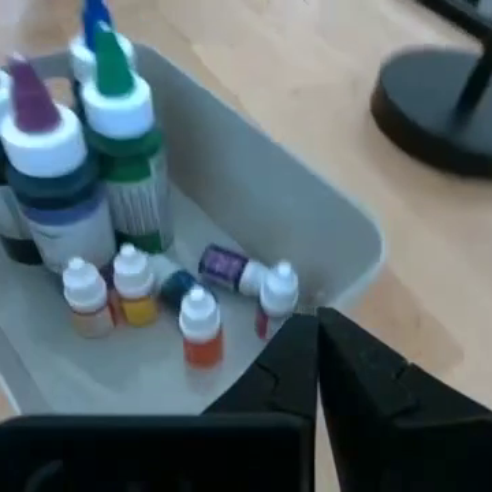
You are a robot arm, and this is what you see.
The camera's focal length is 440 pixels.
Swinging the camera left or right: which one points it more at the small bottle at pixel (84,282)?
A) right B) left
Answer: B)
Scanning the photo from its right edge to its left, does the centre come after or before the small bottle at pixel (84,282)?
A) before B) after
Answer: A)
